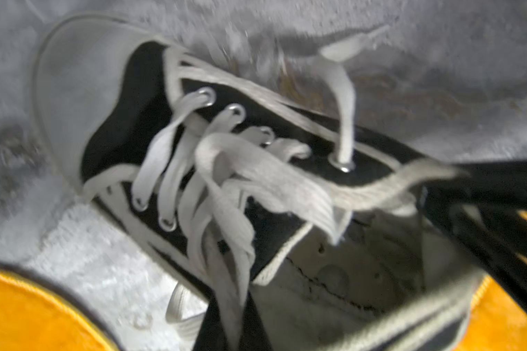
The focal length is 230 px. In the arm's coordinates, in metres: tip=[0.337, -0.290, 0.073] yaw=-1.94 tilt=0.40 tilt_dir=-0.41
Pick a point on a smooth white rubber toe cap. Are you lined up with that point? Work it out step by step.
Smooth white rubber toe cap: at (68, 95)
Going straight down, the gripper lands at: (233, 303)
Error right in the image ~ -0.097 m
Error up in the image ~ 0.091 m
Image right, in the arm's axes = (cos(yaw), sin(yaw)) = (cos(-1.94), sin(-1.94)) = (-0.361, -0.933)
Image up, in the arm's axes = (-sin(yaw), cos(yaw)) = (0.933, -0.361)
Move = error right * image right + error up * image up = -0.097 * (-0.361, -0.933) + 0.091 * (0.933, -0.361) = (0.120, 0.058) m
Goal = tip + move = (0.337, -0.290) + (0.120, 0.058) = (0.457, -0.232) m
Length of the move = sqrt(0.120**2 + 0.058**2) = 0.133 m
Lined up (within 0.02 m)? 0.133 >= 0.02, so no
